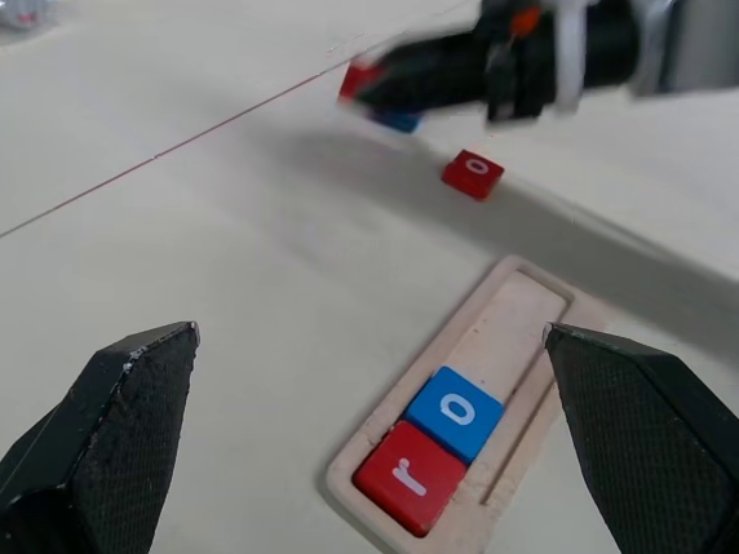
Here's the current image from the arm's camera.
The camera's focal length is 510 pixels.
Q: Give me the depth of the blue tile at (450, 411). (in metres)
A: About 0.200 m
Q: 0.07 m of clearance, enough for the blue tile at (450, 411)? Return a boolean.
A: True
